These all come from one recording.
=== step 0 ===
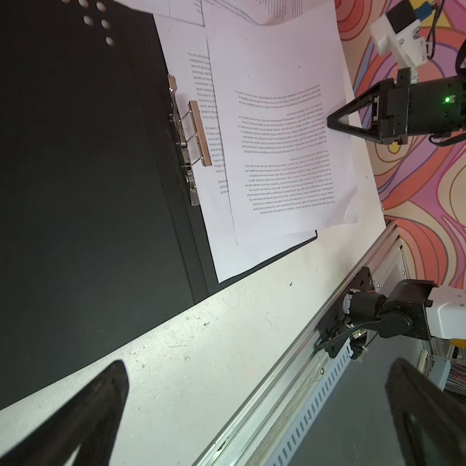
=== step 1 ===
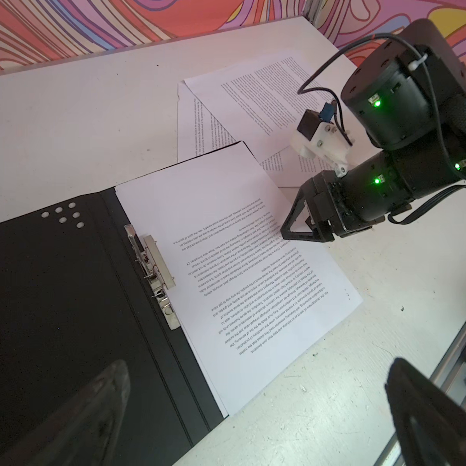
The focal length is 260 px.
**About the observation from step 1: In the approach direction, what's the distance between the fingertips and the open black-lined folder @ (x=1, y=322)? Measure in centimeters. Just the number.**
14.2

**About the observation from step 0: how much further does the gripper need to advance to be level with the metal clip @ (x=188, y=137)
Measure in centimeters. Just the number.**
26.1

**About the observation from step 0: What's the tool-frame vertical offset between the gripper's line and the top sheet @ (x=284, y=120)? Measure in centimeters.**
up by 4.5

